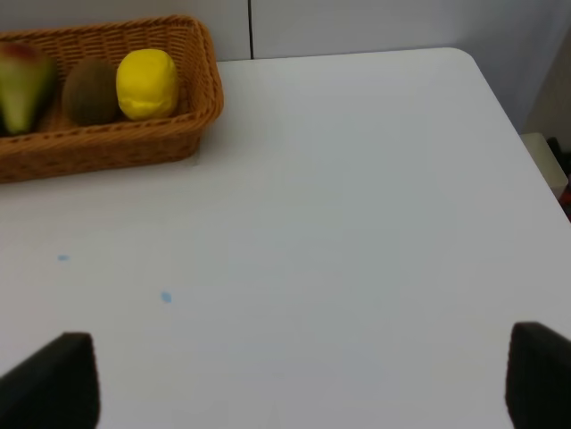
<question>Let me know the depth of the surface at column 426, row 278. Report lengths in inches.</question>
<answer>About 17.9in.</answer>
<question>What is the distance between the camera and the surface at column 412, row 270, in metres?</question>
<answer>I'd estimate 0.461m.</answer>
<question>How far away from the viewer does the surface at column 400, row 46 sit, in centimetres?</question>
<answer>69.6cm from the camera.</answer>
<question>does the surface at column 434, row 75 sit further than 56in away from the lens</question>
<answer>nope</answer>
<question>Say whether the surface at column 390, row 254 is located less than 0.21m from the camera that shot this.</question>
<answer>nope</answer>
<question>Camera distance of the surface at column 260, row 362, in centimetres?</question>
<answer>40.4cm from the camera.</answer>
